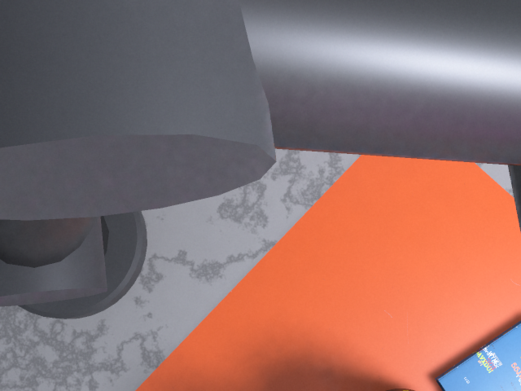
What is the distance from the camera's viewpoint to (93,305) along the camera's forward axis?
0.655m

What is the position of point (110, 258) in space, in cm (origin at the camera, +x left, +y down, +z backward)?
(12.7, 5.3, -66.2)

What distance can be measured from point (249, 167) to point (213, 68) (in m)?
0.041

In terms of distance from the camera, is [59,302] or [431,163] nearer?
[59,302]

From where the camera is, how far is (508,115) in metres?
0.252

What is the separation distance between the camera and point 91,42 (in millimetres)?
177

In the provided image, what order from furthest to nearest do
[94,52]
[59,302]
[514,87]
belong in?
[59,302] > [514,87] > [94,52]

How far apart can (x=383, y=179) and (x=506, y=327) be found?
0.168m

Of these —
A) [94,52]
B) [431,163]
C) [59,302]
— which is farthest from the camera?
[431,163]

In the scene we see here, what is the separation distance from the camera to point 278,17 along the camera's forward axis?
0.700 feet

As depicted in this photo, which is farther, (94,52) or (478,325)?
(478,325)

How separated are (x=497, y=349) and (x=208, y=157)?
1.728ft

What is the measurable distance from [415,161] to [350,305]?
144 mm

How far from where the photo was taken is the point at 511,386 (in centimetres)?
66.0

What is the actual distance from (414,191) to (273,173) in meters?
0.128

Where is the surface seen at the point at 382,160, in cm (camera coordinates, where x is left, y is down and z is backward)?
(-11.1, -3.2, -71.0)

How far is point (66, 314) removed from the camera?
655 millimetres

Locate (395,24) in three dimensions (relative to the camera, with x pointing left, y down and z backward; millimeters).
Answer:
(-39, -49, -226)

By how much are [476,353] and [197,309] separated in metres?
0.244

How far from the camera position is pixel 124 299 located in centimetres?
69.0

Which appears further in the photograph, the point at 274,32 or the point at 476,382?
the point at 476,382

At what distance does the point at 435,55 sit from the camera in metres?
0.233

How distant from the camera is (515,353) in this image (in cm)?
66.5
